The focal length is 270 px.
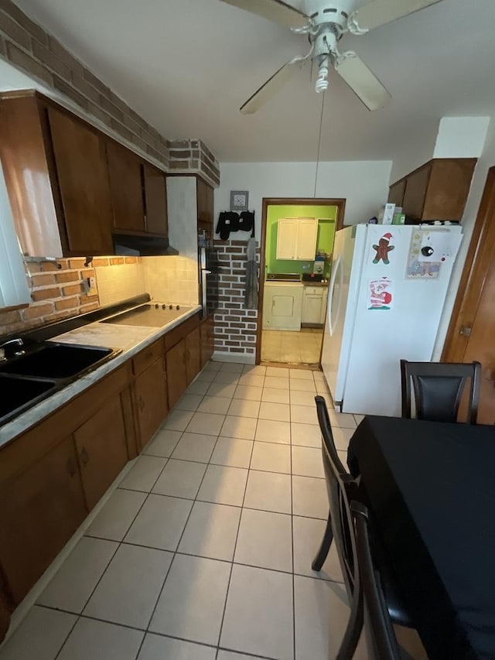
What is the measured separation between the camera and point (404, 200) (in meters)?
2.49

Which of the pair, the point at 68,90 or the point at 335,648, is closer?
the point at 335,648

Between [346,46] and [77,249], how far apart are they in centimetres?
170

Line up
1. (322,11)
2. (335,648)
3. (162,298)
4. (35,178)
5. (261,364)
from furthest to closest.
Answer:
1. (261,364)
2. (162,298)
3. (35,178)
4. (335,648)
5. (322,11)

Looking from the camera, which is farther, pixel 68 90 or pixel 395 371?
pixel 395 371

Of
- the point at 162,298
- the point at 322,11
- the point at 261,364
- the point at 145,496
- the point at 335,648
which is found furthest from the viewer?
the point at 261,364

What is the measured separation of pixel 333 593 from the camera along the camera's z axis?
48.7 inches

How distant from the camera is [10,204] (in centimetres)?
144

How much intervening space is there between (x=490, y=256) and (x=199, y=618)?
265cm

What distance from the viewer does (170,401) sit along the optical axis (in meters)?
2.31

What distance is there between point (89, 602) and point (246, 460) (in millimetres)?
1068

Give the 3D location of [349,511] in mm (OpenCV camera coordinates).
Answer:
(248, 439, 661)

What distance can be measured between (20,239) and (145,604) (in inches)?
74.0

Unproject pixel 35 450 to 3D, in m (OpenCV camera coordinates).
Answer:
(-0.83, 0.47, 1.07)

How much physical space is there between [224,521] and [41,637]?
0.83 metres

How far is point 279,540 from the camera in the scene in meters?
1.45

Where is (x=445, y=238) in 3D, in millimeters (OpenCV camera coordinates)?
(1498, -689, 2062)

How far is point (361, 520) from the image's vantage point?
0.63 metres

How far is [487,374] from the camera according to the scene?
2.00m

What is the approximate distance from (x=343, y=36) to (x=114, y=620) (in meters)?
2.68

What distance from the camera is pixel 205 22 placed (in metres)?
1.14

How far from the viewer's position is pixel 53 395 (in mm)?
1143

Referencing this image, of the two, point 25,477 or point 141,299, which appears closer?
point 25,477
